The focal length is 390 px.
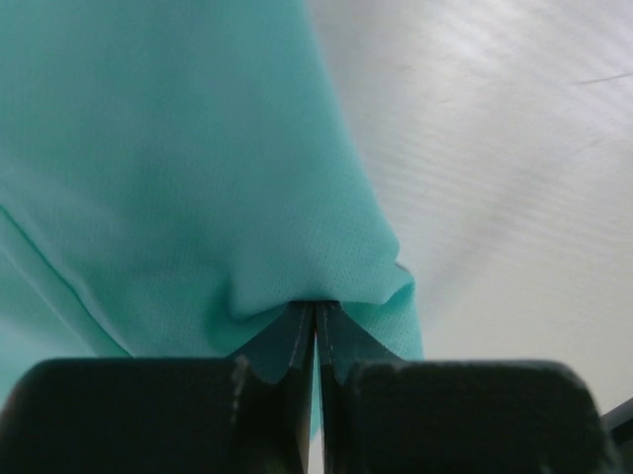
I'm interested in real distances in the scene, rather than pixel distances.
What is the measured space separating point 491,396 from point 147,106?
3.83 inches

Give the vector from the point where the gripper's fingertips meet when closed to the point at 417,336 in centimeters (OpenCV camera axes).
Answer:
(4.5, 2.0, 1.0)

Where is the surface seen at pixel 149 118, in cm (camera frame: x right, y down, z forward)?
(-4.1, -3.2, 9.8)

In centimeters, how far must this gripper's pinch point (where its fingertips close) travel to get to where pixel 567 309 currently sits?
10.6

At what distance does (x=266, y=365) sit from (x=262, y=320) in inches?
2.27

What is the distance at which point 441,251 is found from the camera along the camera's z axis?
13.6 centimetres

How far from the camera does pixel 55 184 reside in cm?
10.5

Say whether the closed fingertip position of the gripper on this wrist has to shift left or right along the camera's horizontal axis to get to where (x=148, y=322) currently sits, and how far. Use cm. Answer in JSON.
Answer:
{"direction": "left", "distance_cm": 5.3}

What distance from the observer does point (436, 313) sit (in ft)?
0.512

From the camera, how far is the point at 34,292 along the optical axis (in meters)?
0.130

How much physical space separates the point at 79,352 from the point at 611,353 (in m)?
0.229

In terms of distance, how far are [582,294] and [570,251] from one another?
1.04 inches

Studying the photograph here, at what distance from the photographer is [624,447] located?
240 millimetres

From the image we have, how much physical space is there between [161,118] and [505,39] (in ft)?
0.288

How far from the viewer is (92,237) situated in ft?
0.372

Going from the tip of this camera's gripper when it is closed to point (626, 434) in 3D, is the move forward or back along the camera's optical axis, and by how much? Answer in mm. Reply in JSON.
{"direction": "forward", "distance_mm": 84}

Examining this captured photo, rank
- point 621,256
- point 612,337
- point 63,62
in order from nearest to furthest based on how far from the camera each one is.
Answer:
1. point 63,62
2. point 621,256
3. point 612,337

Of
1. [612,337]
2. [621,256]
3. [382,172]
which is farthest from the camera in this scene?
[612,337]

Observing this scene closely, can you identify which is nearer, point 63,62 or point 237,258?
point 63,62

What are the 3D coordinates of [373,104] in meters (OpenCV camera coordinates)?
(0.016, -0.038, 0.103)

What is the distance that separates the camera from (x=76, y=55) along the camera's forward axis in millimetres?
89

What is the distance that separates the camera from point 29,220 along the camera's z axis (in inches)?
4.35

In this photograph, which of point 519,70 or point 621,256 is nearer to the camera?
point 519,70

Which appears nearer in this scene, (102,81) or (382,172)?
(102,81)

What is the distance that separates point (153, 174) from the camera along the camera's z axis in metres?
0.106

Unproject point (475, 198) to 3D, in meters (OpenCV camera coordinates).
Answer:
(0.051, -0.015, 0.123)

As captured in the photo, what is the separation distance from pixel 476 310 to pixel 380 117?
0.302 ft
